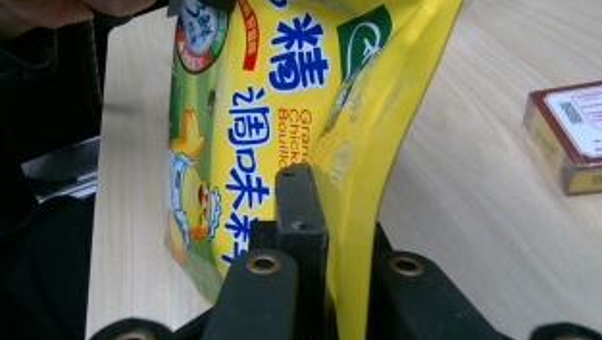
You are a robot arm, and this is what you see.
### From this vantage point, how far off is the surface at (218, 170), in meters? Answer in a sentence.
The estimated depth of the surface at (218, 170) from the camera is 0.150m.

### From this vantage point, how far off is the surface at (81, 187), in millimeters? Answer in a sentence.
The distance between the lens and the surface at (81, 187) is 1230mm.

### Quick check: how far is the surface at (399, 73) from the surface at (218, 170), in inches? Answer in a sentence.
The estimated distance from the surface at (218, 170) to the surface at (399, 73) is 3.7in.

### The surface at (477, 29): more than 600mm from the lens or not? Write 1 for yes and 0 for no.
0

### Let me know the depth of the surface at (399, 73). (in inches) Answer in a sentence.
The estimated depth of the surface at (399, 73) from the camera is 2.7in.

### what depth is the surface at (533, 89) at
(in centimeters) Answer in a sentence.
Relative to the camera, the surface at (533, 89) sits at a depth of 28.3cm.

